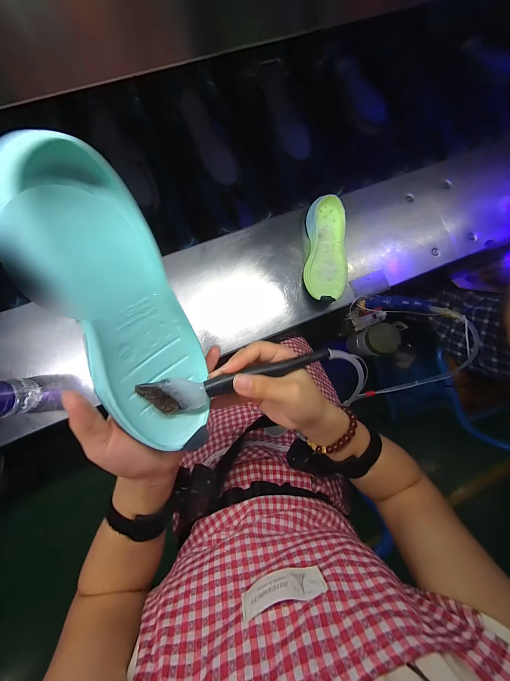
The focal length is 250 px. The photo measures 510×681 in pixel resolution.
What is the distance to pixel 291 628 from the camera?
0.562ft

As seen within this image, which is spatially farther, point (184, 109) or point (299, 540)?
point (184, 109)

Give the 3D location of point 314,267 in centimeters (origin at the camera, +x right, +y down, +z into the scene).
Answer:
(12.5, -15.5, 52.5)

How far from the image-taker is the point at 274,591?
0.189m

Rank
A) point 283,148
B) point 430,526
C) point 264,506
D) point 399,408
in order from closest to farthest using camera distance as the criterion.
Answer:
point 430,526, point 264,506, point 283,148, point 399,408

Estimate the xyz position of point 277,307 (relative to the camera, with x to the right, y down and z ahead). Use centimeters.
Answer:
(4.7, -7.1, 53.0)

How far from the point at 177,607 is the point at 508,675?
0.213m

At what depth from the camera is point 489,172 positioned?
66.1 centimetres

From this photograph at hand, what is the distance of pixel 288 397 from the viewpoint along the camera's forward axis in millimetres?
214

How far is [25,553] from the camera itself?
1722mm

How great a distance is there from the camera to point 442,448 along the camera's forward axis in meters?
1.204

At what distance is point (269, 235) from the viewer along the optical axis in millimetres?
548

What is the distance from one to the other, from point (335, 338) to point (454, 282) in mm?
422

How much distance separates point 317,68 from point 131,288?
834 millimetres

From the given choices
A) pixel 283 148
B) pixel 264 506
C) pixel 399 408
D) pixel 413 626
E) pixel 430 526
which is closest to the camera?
pixel 413 626

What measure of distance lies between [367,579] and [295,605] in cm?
6.1

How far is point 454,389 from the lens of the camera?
0.796 metres

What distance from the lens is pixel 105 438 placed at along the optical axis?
0.182 meters

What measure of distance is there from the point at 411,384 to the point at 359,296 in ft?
0.703

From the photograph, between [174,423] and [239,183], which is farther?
[239,183]

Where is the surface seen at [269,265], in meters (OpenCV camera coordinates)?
(0.032, -0.162, 0.538)

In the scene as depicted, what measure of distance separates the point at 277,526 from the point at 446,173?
0.882 meters

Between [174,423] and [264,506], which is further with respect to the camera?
[264,506]
